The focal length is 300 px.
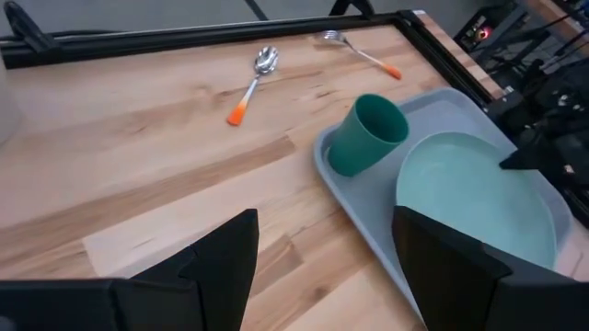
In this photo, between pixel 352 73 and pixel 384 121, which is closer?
pixel 384 121

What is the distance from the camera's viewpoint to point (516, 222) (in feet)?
1.484

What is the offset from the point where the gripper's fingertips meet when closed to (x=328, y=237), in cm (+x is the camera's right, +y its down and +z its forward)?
(2.8, 6.8, 26.4)

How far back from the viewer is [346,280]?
0.352 m

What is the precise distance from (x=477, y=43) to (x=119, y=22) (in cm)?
252.6

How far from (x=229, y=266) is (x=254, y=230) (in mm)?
23

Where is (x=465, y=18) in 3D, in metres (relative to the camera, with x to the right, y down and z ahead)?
(1.653, -1.475, 2.902)

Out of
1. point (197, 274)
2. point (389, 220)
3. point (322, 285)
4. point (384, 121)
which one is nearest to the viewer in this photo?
point (197, 274)

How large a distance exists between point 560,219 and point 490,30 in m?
2.330

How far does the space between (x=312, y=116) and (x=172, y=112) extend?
0.206 metres

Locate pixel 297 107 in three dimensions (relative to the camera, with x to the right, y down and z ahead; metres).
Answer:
(0.001, -0.098, 0.474)

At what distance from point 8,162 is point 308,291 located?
33.3 cm

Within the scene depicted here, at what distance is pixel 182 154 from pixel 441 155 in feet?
1.258

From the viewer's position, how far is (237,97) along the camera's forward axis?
0.440 m

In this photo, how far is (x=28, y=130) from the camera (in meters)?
0.314

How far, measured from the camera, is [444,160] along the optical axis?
0.472 meters

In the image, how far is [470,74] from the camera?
2.365 ft

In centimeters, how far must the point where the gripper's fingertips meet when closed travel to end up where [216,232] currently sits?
4.1

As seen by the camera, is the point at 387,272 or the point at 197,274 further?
the point at 387,272

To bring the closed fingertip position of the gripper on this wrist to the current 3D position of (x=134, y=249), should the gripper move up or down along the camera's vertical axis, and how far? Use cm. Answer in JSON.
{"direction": "down", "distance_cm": 6.1}

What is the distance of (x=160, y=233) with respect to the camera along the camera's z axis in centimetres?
30.8

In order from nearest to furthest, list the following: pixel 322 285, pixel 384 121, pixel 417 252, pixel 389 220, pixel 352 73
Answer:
pixel 417 252 → pixel 322 285 → pixel 384 121 → pixel 389 220 → pixel 352 73

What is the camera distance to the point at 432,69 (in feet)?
2.294

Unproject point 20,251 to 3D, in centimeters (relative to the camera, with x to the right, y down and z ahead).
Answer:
(-24.4, 7.3, 26.0)

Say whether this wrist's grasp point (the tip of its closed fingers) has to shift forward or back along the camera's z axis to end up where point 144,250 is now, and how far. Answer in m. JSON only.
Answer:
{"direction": "forward", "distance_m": 0.185}

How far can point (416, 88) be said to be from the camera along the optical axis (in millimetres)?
630

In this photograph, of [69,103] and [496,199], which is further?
[496,199]
